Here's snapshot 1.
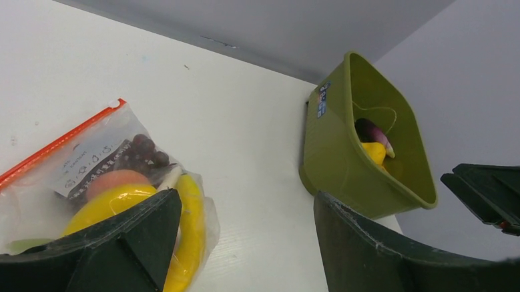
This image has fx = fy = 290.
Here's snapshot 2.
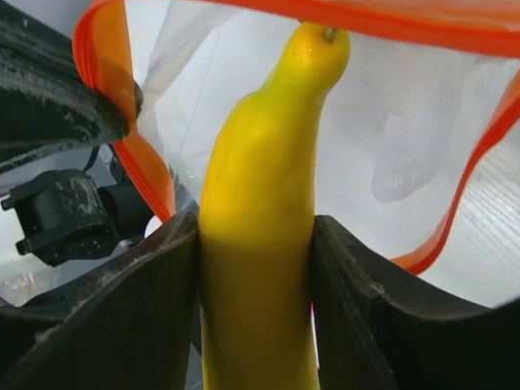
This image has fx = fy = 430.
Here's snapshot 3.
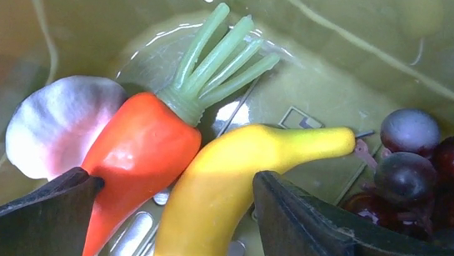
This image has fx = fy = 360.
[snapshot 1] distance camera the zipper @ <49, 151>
0.358 m
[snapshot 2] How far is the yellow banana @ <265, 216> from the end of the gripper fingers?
0.038 m
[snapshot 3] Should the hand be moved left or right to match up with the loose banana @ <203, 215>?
Right
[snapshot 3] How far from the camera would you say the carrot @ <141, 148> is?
0.150 m
